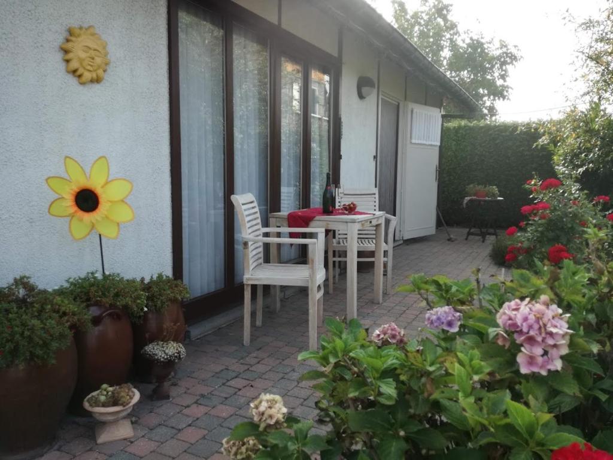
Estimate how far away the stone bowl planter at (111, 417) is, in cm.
222.7
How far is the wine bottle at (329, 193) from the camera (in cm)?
427.3
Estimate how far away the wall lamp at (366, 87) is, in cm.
660.9
